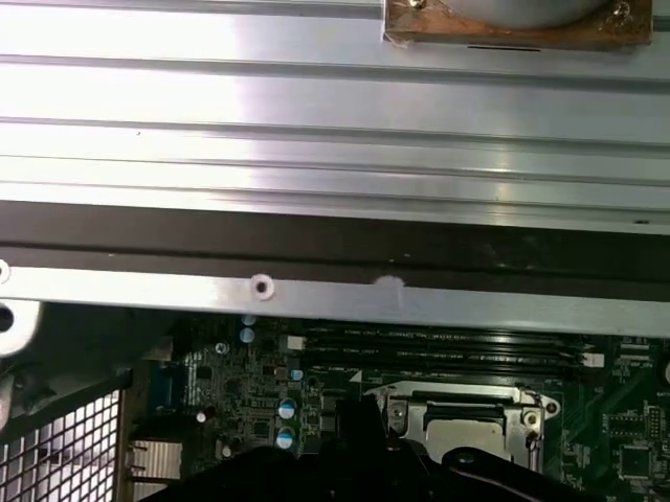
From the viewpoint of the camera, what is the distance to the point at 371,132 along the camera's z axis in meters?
0.26

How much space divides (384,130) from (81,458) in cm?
22.5

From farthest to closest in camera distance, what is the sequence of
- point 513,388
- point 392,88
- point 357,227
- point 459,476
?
point 392,88, point 513,388, point 459,476, point 357,227

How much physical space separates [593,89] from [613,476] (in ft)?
0.73

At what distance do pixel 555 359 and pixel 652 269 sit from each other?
163 mm

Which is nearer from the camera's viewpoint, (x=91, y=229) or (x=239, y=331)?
(x=91, y=229)

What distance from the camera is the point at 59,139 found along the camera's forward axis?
0.845 ft

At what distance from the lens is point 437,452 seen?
0.687 ft

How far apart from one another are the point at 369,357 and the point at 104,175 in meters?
0.20

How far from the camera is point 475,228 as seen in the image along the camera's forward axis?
0.243ft

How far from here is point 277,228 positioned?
0.244ft

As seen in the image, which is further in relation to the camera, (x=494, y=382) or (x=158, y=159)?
(x=158, y=159)

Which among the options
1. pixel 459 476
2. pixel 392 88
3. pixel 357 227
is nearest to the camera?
pixel 357 227

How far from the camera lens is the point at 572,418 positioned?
8.53 inches

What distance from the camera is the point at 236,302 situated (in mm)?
75

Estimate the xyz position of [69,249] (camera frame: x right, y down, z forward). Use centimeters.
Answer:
(-4.9, -0.1, 7.6)

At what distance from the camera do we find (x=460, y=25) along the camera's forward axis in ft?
0.81

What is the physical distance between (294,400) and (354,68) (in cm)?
19.8

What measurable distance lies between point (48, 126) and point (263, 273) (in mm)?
259

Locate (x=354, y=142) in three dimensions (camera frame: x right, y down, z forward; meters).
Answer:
(0.013, -0.070, 0.257)

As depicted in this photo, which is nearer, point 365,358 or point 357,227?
point 357,227

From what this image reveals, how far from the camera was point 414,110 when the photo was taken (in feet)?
0.84

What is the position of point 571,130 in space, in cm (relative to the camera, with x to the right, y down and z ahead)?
(14.7, -7.7, 25.5)
